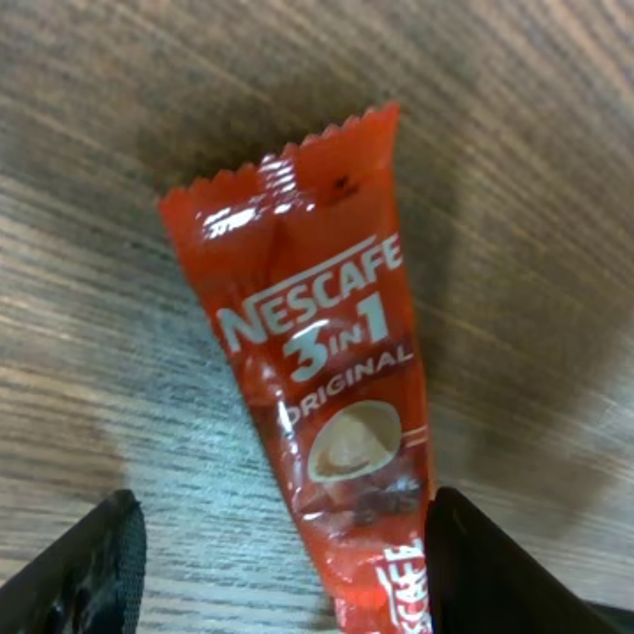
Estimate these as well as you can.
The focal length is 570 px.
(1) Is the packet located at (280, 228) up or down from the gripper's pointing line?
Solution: up
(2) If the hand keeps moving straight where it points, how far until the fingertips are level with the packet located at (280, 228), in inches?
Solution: approximately 0.2 in
